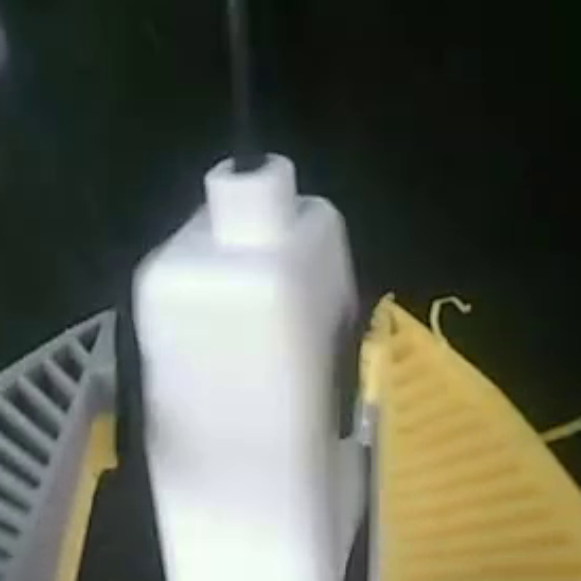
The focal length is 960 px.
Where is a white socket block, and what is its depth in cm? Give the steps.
Location: (247, 302)
Endpoints: (145, 400), (340, 395)
Apparent size = sqrt((340 - 145)^2 + (400 - 395)^2) = 195 px
Actual size: about 2.5 cm
Depth = focal length * actual size / apparent size = 960 * 2.5 / 195 = 12.3 cm
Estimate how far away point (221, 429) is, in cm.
12.2
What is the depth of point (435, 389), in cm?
11.1
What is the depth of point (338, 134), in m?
0.132
